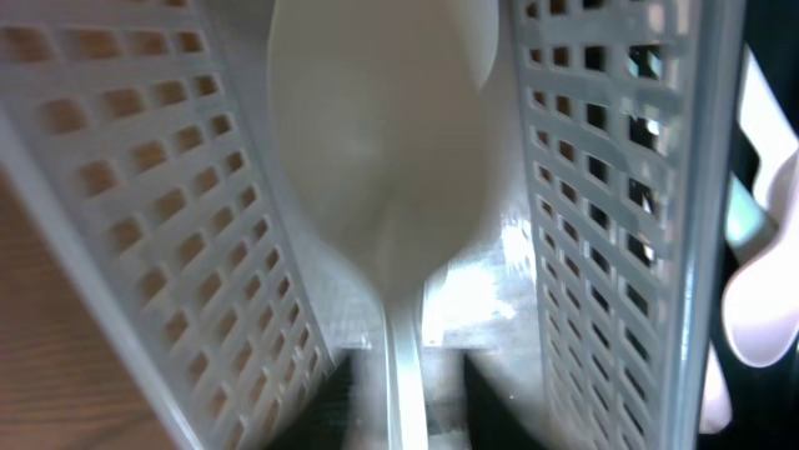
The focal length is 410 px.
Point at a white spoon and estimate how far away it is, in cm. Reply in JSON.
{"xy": [372, 91], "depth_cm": 14.6}
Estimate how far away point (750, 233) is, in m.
0.168
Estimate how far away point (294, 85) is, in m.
0.145
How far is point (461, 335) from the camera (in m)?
0.194
